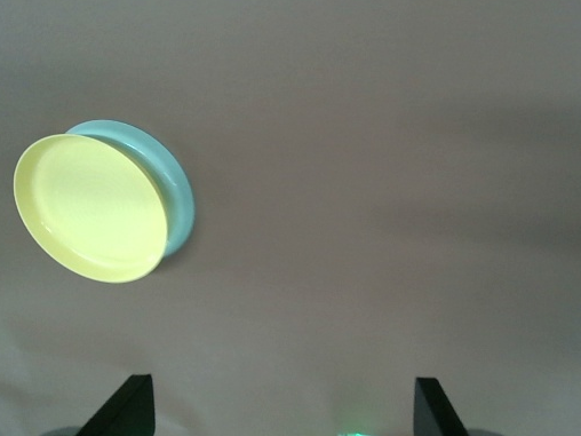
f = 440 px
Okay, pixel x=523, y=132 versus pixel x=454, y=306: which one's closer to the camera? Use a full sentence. Of pixel x=523, y=132 and pixel x=454, y=306, the lower depth value goes to pixel x=523, y=132.
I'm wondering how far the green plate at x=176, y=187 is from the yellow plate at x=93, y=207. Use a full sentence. The green plate at x=176, y=187 lies at a distance from the yellow plate at x=93, y=207 of about 11.5 cm.
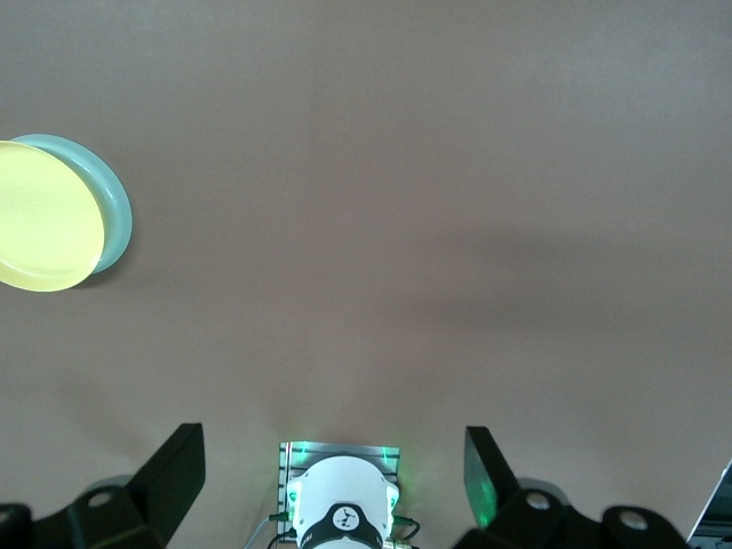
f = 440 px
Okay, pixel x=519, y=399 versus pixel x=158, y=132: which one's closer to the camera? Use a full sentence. Of pixel x=519, y=399 and pixel x=158, y=132, the lower depth value goes to pixel x=158, y=132.
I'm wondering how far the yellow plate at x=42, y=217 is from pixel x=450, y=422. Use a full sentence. The yellow plate at x=42, y=217 lies at a distance from pixel x=450, y=422 of about 63.7 cm.
